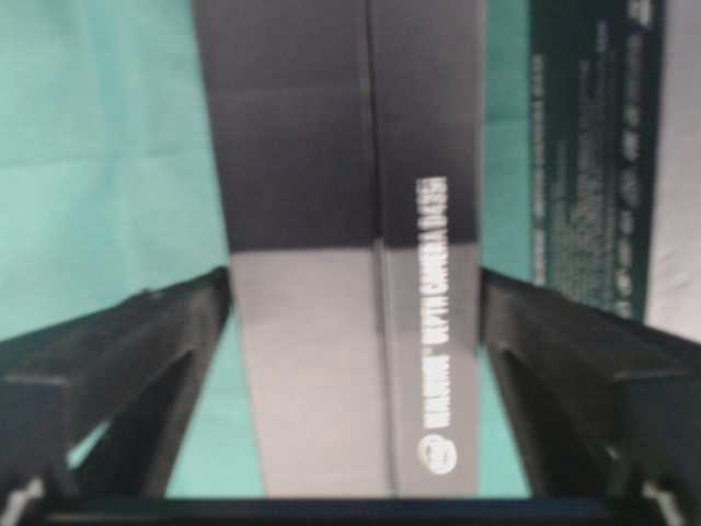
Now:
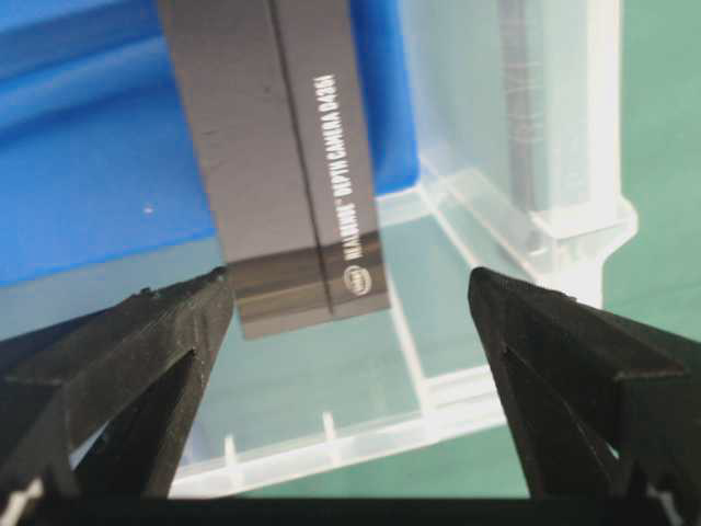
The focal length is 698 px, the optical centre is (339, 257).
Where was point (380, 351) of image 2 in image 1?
out of view
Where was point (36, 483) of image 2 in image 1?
on the gripper
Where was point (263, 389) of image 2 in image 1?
out of view
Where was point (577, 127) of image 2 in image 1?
out of view
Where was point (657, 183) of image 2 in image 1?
out of view
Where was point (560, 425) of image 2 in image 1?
on the gripper
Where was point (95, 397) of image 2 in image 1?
on the gripper
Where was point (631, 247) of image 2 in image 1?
out of view
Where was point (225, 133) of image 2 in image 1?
out of view
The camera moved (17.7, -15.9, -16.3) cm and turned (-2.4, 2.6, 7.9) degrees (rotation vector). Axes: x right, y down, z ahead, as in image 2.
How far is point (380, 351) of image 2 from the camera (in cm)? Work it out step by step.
Same point in image 1: out of view, so can't triangulate
Depth by eye ≈ 23.9 cm
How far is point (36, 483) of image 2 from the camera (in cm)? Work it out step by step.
Same point in image 1: it moves with the camera, so can't triangulate
Depth by eye ≈ 8.9 cm
